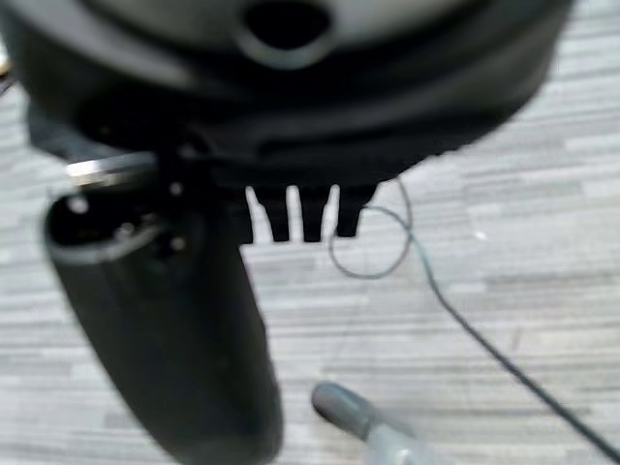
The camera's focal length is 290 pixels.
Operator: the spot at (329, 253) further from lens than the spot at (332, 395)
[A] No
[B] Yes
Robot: [B]
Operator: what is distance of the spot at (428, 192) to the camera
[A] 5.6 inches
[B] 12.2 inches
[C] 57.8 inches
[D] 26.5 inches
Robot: [D]
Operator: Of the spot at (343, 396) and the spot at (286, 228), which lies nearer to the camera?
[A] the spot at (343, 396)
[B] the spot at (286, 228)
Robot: [B]
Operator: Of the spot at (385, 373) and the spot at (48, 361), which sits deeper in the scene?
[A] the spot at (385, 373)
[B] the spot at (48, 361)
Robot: [B]
